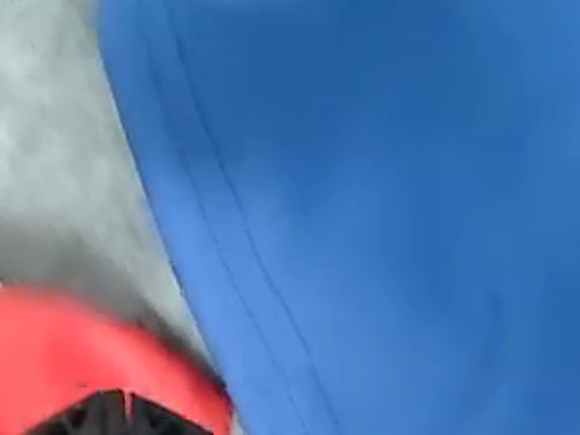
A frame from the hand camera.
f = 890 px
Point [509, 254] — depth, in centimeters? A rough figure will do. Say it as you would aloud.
Eighteen centimetres.
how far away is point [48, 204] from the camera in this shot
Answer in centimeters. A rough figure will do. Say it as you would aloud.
Nineteen centimetres.
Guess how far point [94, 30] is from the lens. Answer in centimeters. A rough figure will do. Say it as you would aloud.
Nineteen centimetres.
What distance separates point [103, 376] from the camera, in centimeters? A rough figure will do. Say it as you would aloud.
Eighteen centimetres.
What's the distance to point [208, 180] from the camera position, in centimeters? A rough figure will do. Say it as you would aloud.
Seventeen centimetres.
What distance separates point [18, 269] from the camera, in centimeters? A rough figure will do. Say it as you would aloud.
Nineteen centimetres.
